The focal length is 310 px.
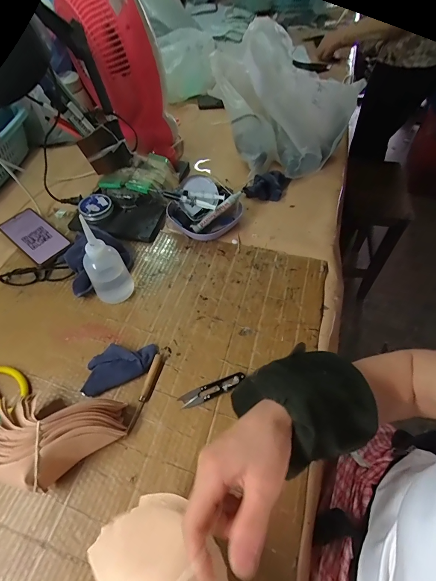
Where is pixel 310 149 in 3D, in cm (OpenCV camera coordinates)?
(22.1, -33.6, 75.2)

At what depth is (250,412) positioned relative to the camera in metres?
0.288

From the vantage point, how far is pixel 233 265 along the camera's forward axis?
599mm

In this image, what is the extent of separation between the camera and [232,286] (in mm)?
575

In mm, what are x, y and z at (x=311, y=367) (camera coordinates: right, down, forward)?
(101, 84, 341)

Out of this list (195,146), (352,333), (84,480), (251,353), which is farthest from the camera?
(352,333)

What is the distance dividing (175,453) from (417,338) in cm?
150.5

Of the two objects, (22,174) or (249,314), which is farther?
(22,174)

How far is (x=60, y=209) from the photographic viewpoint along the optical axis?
70.1cm

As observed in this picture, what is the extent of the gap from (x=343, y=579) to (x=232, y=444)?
0.729ft

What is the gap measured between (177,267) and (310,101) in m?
0.506

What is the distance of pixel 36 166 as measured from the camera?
71.5cm

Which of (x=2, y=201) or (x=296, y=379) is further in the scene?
(x=2, y=201)

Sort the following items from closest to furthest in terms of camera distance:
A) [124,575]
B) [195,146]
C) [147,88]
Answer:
1. [124,575]
2. [147,88]
3. [195,146]

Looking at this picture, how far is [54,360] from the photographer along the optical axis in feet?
1.639

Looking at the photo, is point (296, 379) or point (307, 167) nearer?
point (296, 379)

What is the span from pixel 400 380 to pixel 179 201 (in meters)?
0.479

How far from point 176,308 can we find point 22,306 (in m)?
0.278

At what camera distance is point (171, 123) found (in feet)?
2.649

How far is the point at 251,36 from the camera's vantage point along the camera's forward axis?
2.139ft

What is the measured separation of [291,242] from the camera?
2.121 ft

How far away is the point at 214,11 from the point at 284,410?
185.5 cm

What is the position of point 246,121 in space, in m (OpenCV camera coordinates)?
(0.065, -0.380, 0.708)
